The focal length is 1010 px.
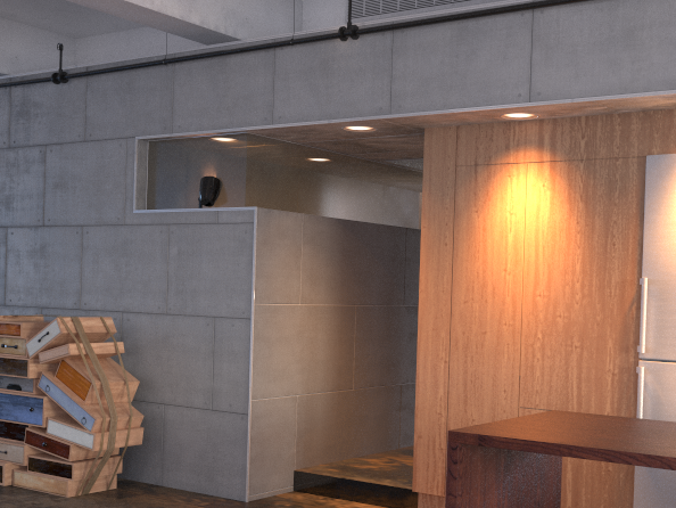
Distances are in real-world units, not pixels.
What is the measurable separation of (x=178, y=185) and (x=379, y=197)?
1938 mm

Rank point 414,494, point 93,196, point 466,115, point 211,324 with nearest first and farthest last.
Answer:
point 466,115
point 414,494
point 211,324
point 93,196

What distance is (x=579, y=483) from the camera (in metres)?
6.30

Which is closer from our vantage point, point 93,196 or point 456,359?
point 456,359

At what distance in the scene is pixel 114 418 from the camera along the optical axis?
7.28 meters

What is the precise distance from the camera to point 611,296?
625 cm

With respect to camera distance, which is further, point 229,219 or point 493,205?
point 229,219

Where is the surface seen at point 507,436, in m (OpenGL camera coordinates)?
(0.71, -0.77, -4.21)

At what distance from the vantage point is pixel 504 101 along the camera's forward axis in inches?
245

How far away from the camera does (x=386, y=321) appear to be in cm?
876

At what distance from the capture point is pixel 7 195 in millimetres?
9032

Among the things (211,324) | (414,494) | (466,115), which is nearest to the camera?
(466,115)

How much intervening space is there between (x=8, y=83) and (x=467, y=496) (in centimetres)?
622

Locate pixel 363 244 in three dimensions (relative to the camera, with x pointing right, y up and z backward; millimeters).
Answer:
(215, 79, -8466)

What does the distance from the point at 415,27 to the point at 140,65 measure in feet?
8.01

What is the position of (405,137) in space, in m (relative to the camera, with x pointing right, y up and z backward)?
(0.50, 0.87, -7.55)

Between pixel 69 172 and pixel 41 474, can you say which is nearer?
pixel 41 474

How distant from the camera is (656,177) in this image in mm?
6085

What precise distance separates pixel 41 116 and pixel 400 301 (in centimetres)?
349

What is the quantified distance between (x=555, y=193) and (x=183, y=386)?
3167 mm

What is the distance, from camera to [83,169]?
333 inches

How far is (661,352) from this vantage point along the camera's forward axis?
599 centimetres

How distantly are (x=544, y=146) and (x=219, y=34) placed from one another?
2720mm
